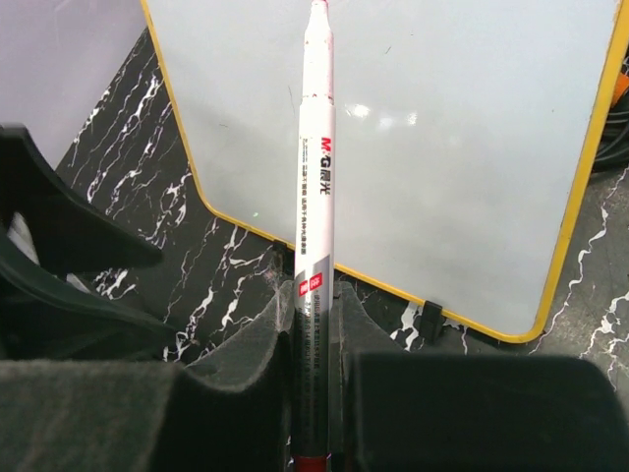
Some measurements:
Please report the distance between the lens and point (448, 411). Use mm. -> 31 millimetres
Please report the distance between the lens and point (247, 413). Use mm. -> 49 millimetres
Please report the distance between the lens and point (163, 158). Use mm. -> 551 millimetres
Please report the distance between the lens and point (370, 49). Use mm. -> 228 millimetres
